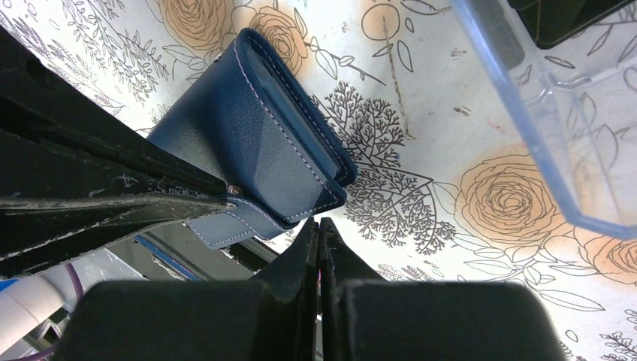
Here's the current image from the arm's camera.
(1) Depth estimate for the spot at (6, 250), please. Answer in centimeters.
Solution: 9.9 centimeters.
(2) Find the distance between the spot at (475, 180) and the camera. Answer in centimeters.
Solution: 11.8 centimeters.
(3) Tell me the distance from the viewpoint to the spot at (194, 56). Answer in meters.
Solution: 0.146 meters.
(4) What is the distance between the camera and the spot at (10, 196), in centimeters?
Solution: 7.2 centimeters.
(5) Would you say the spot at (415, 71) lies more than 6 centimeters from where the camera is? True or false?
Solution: True.
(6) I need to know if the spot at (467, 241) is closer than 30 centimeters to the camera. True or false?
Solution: True.
